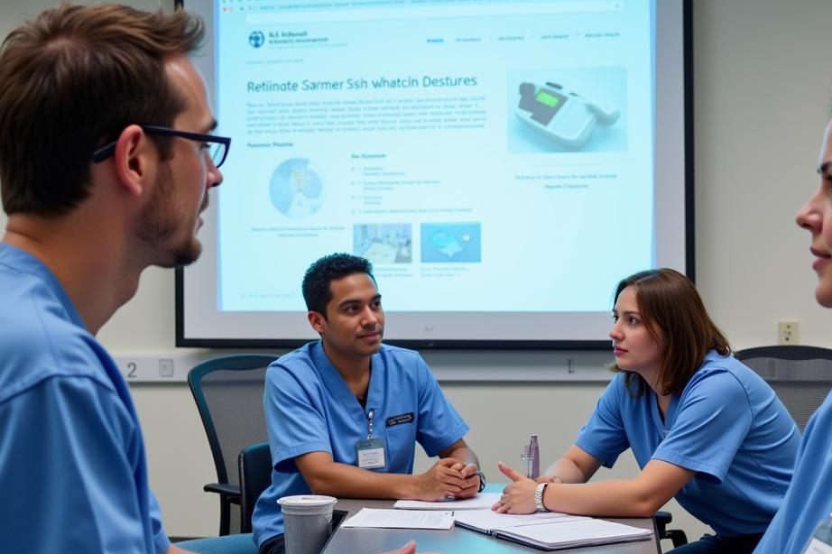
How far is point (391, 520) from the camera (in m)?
2.100
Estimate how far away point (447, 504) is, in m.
2.328
